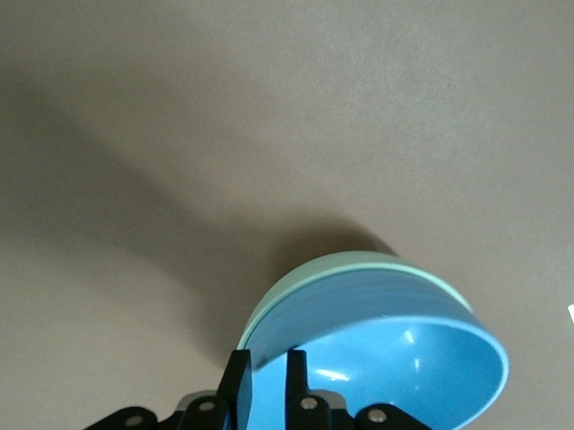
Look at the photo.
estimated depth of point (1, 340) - 0.246m
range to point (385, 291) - 0.167m
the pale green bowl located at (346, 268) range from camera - 0.185m
